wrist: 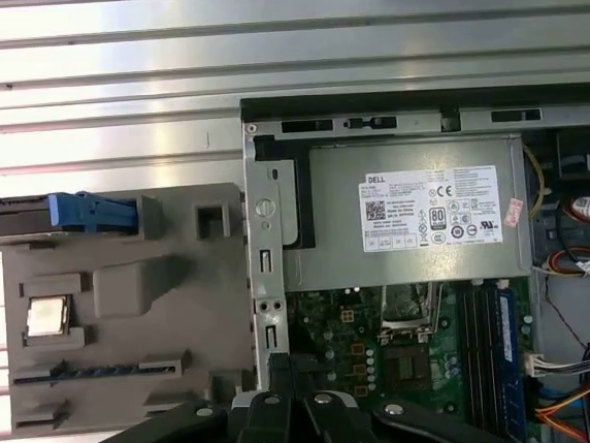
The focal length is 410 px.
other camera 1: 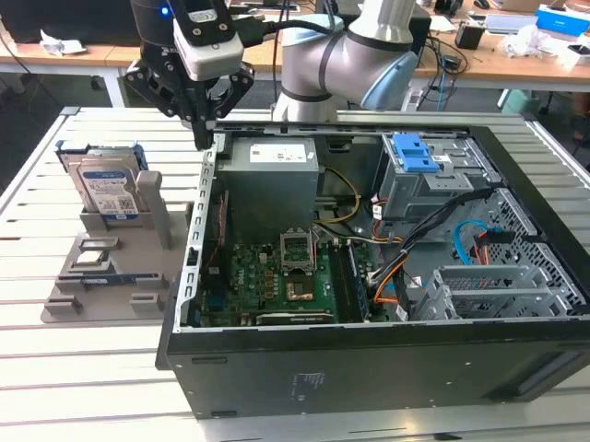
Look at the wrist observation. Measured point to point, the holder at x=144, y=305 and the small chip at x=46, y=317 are 17.8 cm apart.
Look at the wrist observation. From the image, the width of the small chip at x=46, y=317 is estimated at 3.7 cm.
